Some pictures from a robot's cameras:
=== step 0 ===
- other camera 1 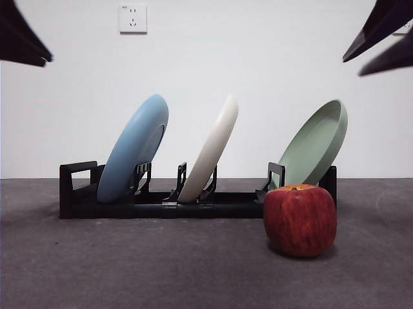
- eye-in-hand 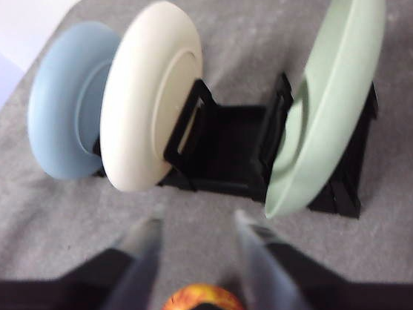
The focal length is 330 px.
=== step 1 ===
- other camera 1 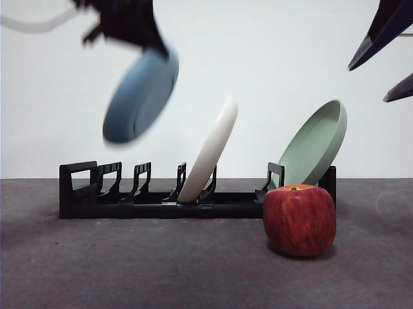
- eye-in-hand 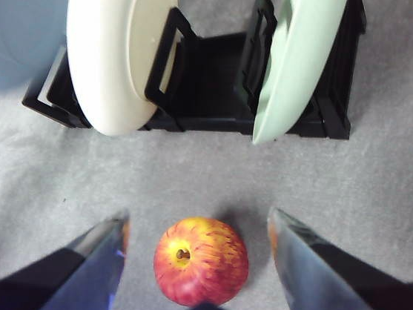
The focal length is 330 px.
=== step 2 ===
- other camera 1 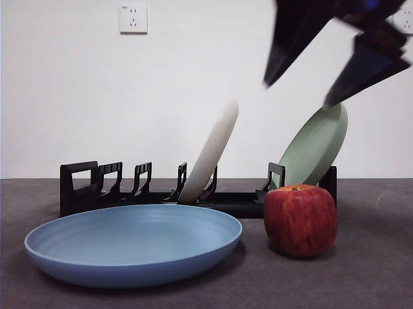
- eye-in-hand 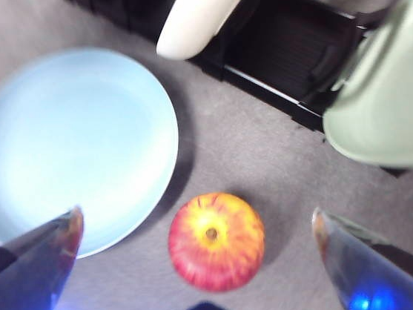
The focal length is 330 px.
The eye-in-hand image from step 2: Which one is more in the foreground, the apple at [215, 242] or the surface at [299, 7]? The apple at [215, 242].
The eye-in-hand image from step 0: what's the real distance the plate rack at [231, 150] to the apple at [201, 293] Around 0.178 m.
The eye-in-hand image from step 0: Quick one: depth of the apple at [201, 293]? Around 0.263 m.
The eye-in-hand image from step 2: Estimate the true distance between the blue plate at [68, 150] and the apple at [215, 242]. Around 0.179 m.
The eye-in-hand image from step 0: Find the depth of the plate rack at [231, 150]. Around 0.395 m.
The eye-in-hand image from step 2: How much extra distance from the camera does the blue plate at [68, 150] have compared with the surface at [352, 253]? Around 0.211 m.
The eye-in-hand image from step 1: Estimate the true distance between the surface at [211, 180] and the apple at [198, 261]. Around 0.110 m.
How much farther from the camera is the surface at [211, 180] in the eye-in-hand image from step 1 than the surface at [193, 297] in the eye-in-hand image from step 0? 0.080 m.
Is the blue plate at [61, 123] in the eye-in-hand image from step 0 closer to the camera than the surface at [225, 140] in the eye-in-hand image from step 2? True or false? False.
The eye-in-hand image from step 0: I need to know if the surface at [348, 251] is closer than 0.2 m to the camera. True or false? False.
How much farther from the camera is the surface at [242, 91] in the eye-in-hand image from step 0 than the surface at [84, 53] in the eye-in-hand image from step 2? 0.117 m.
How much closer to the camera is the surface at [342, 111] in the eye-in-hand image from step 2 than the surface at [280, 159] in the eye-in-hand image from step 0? 0.063 m.
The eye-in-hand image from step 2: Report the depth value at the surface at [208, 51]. Around 0.309 m.
